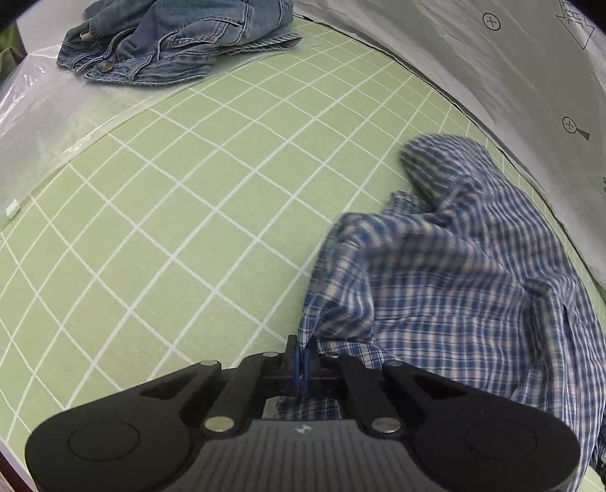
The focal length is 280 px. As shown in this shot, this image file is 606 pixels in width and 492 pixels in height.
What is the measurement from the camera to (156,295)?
172 mm

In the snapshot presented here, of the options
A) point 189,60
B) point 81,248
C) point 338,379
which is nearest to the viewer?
point 338,379

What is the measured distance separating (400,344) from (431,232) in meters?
0.083

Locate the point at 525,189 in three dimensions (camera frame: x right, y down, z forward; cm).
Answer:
(35.5, -13.4, 32.9)

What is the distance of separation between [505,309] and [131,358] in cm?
30.5

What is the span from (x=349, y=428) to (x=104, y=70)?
0.396 m

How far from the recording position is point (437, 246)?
184 mm

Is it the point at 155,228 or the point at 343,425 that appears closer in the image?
the point at 343,425

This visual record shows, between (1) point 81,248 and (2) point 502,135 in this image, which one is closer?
(1) point 81,248

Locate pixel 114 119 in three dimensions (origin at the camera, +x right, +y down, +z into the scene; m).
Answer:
(-0.186, -0.153, 0.202)

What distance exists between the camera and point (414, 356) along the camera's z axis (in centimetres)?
19.1

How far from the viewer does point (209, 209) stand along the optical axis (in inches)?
7.81

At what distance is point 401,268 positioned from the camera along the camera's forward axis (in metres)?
0.191

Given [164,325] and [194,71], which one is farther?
[194,71]

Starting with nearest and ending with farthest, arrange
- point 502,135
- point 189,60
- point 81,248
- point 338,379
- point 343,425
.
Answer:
1. point 343,425
2. point 338,379
3. point 81,248
4. point 189,60
5. point 502,135

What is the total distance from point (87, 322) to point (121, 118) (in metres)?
0.196

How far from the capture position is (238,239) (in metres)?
0.197

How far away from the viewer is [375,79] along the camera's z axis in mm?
308

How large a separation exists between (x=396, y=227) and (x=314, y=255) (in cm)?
6.3

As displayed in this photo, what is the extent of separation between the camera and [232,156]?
0.712 ft

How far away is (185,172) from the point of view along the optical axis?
0.203 metres

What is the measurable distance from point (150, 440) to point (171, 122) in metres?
0.258

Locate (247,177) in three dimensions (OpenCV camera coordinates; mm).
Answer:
(-44, -77, 214)
